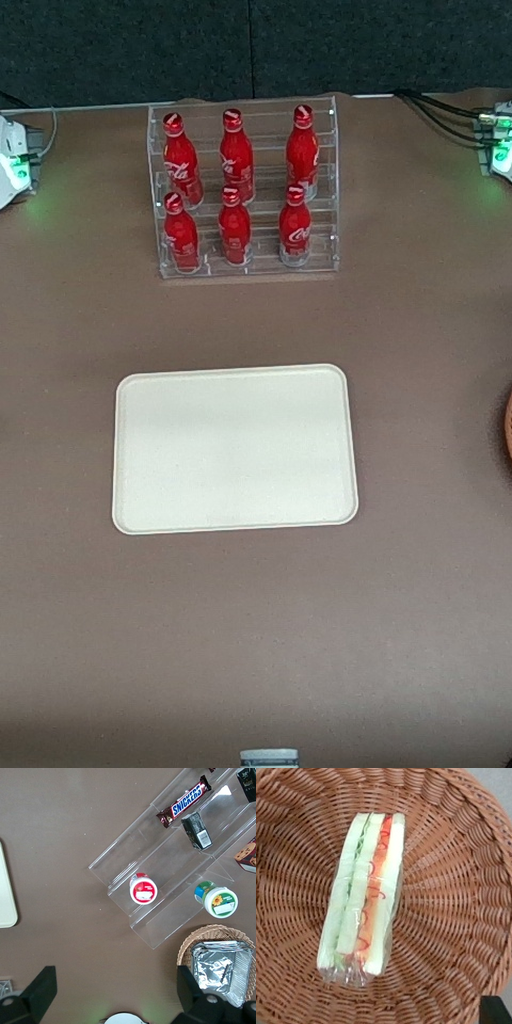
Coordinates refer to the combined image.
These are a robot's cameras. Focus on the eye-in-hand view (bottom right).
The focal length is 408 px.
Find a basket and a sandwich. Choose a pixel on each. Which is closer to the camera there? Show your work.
Basket: at (469, 928), depth ~ 39.9 cm
Sandwich: at (363, 899), depth ~ 31.1 cm
Compare the depths: 31.1 < 39.9
Answer: sandwich
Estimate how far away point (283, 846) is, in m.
0.394
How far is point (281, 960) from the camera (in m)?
0.412
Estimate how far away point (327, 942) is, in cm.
29.4
